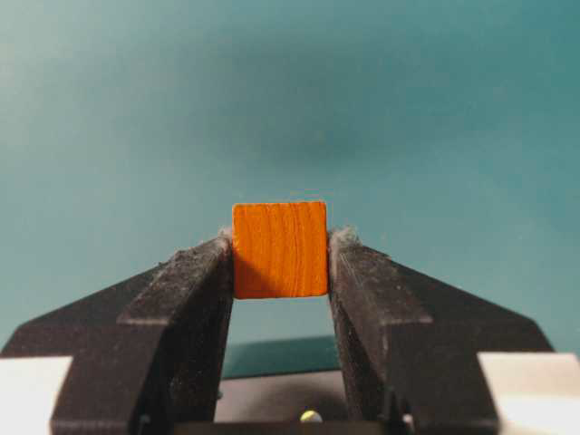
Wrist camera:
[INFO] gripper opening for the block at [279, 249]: 2.4 cm.
